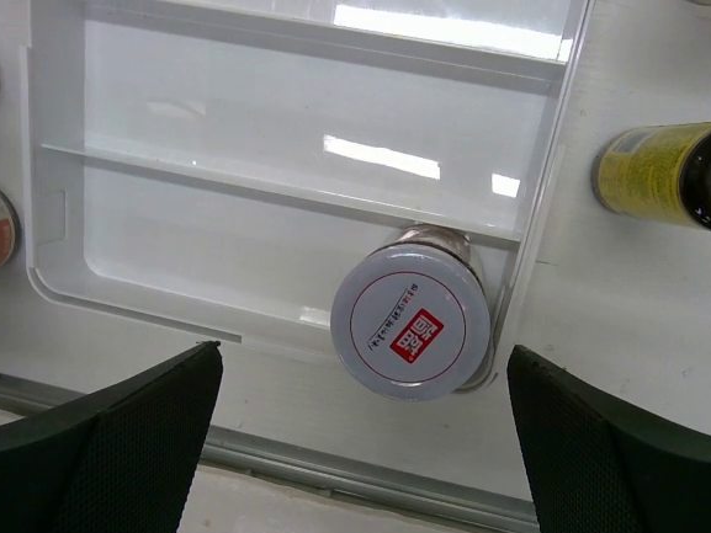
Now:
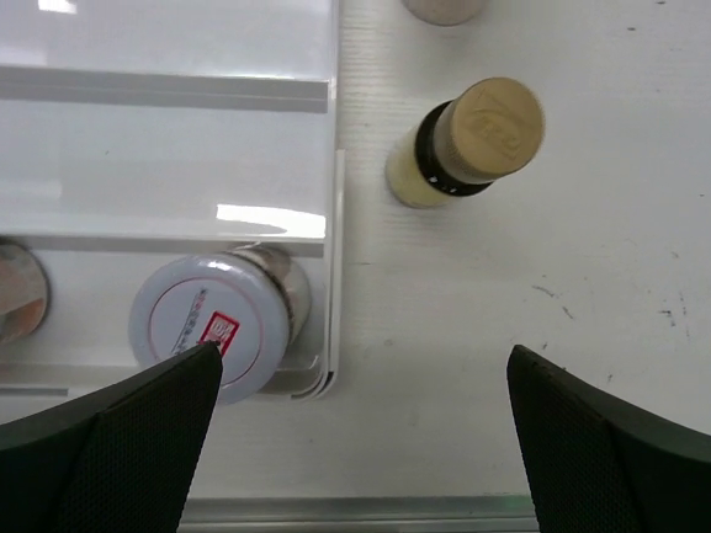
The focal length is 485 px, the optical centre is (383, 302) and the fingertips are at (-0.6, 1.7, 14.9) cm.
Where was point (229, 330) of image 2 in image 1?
[432, 330]
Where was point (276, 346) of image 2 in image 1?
[476, 353]
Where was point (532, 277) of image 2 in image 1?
out of view
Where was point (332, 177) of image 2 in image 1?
[543, 171]
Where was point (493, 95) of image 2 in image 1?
out of view
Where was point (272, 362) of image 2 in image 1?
[470, 368]
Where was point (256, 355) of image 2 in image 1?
[455, 358]
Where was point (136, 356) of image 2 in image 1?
[333, 336]
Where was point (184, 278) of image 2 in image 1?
[396, 270]
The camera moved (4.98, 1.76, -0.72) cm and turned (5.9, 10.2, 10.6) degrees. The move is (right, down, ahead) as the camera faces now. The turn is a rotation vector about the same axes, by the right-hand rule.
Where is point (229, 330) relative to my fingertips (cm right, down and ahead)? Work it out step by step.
Same point in image 1: (432, 330)
Lens distortion: small
Without the rotation = (432, 330) rotated by (-5.9, -10.2, -10.6) degrees = (355, 379)
Shift in x = 355 - 229 = 126 px
Pixels from centre = 355 - 383 = -28 px
Depth = (focal length * move right - pixels from centre * move ahead) / shift = (485 * 4.98 - (-28) * (-0.72)) / 126 = (2415.3 - 20.16) / 126 = 2395.14 / 126 = 19.0 cm
Right of the camera = (x - centre x) * depth / focal length = (229 - 383) * 19.0 / 485 = -6.0 cm
Down from the camera = (y - centre y) * depth / focal length = (330 - 302) * 19.0 / 485 = 1.1 cm
Offset = (right, down, depth) - fingertips = (-6.0, 1.1, 19.0) - (-0.6, 1.7, 14.9) = (-5.4, -0.6, 4.1) cm
Is that point where the fingertips would close? no
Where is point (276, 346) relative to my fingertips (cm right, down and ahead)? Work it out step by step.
Same point in image 1: (476, 353)
Lens distortion: small
Without the rotation = (476, 353) rotated by (-5.9, -10.2, -10.6) degrees = (402, 392)
Shift in x = 402 - 276 = 126 px
Pixels from centre = 402 - 383 = 19 px
Depth = (focal length * move right - pixels from centre * move ahead) / shift = (485 * 4.98 - 19 * (-0.72)) / 126 = (2415.3 - (-13.68)) / 126 = 2428.98 / 126 = 19.3 cm
Right of the camera = (x - centre x) * depth / focal length = (276 - 383) * 19.3 / 485 = -4.3 cm
Down from the camera = (y - centre y) * depth / focal length = (346 - 302) * 19.3 / 485 = 1.8 cm
Offset = (right, down, depth) - fingertips = (-4.3, 1.8, 19.3) - (-0.6, 1.7, 14.9) = (-3.7, 0.1, 4.4) cm
Is that point where the fingertips would close? no
